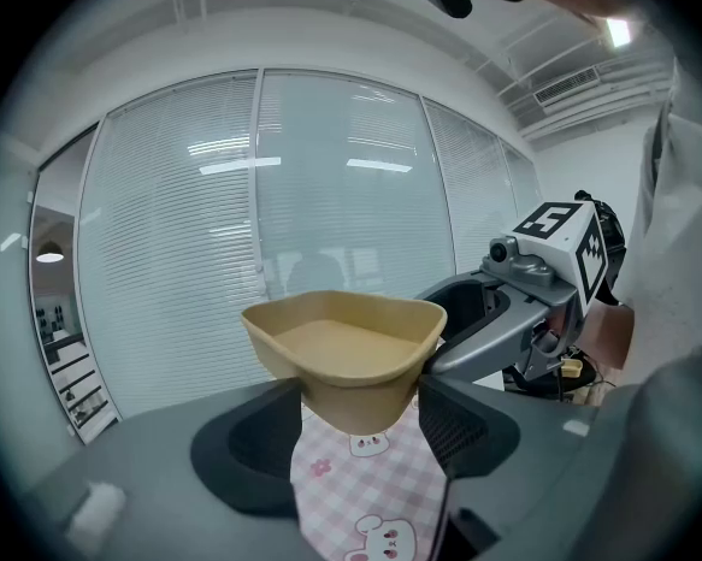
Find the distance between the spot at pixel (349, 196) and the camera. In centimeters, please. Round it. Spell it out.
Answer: Eighty-four centimetres.
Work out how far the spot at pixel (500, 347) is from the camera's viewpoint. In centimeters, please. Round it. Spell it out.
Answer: Eight centimetres.
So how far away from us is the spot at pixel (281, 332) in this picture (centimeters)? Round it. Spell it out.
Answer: Fourteen centimetres.
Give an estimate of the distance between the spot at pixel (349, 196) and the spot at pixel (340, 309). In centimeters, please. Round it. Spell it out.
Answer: Eighty-one centimetres.
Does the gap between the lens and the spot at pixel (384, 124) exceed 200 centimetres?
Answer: No.
